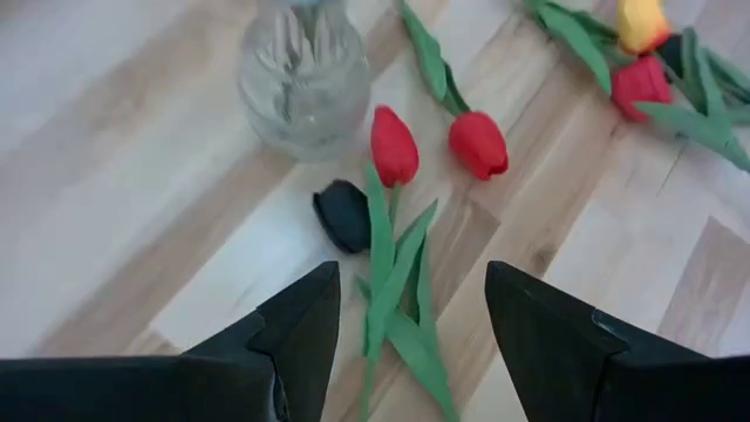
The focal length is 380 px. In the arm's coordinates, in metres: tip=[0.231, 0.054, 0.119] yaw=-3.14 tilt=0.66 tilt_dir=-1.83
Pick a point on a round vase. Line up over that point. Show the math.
Round vase: at (306, 72)
Spot straight below the gripper: (355, 304)
Error right in the image ≈ -0.035 m
Error up in the image ≈ 0.097 m
Image right, in the arm's axes = (cos(yaw), sin(yaw)) = (cos(-3.14), sin(-3.14)) = (-1.000, -0.002)
Image up, in the arm's axes = (-sin(yaw), cos(yaw)) = (0.002, -1.000)
Move = error right * image right + error up * image up = -0.035 * (-1.000, -0.002) + 0.097 * (0.002, -1.000) = (0.035, -0.097) m
Target = tip + move = (0.231, 0.054) + (0.035, -0.097) = (0.266, -0.043) m
Distance to move = sqrt(0.035^2 + (-0.097)^2) = 0.103 m
Lined up before the move (within 0.02 m)? 0.103 >= 0.02, so no
